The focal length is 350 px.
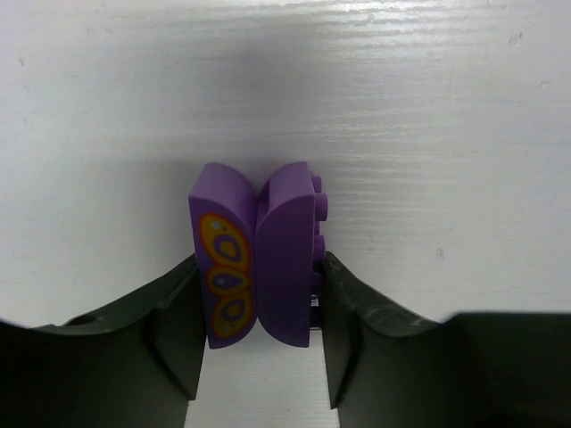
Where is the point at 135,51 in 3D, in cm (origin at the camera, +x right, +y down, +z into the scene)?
(-4.8, -5.6, 11.7)

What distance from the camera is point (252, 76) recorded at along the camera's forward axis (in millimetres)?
120

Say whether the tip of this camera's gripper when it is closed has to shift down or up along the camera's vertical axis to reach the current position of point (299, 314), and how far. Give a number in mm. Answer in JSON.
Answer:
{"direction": "down", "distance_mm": 18}

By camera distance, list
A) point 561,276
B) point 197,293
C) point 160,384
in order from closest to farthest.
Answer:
point 160,384 → point 197,293 → point 561,276

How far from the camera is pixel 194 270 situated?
0.378 ft

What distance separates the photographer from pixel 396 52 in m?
0.116

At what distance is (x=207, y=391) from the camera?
0.193 metres

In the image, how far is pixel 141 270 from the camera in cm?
15.7

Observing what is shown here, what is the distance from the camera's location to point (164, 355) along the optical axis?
0.274 ft

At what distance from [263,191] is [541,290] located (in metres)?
0.136

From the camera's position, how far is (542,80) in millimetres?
119

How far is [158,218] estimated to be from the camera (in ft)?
0.475

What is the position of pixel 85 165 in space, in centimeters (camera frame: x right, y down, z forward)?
(-7.5, -2.0, 13.5)

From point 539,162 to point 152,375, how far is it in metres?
0.150

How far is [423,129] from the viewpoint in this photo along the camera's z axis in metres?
0.127

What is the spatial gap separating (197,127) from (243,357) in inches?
4.67

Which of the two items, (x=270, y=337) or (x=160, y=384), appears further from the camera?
(x=270, y=337)

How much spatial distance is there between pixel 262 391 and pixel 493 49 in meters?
0.189

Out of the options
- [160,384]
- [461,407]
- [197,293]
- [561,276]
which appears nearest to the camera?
[461,407]

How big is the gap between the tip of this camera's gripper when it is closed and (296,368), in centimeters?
7.4

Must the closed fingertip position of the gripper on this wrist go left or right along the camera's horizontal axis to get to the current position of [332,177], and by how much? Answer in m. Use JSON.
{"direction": "right", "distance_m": 0.026}

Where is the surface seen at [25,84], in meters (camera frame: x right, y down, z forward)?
(-0.089, -0.047, 0.122)

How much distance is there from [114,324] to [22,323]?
0.467ft

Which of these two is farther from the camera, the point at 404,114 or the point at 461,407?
the point at 404,114

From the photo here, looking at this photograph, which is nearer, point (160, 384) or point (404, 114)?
point (160, 384)

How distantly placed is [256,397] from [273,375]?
0.066ft

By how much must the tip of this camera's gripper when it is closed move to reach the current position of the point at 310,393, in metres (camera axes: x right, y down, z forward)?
(0.023, 0.081, 0.044)
